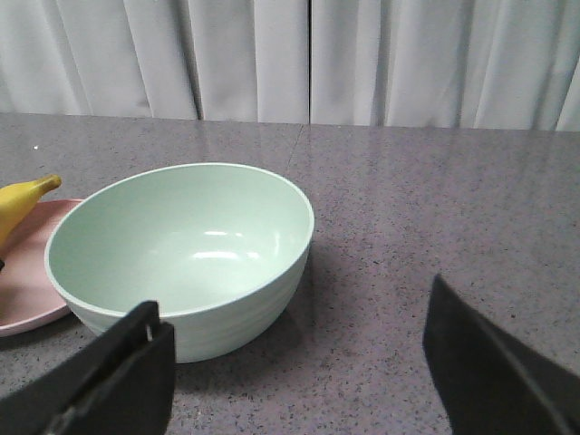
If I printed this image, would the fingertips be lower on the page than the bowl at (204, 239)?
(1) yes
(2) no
(1)

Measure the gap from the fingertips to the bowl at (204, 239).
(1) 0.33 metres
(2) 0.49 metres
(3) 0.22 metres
(1)

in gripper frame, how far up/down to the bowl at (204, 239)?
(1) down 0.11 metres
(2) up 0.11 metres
(1)

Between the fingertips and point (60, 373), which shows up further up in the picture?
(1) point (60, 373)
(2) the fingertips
(2)

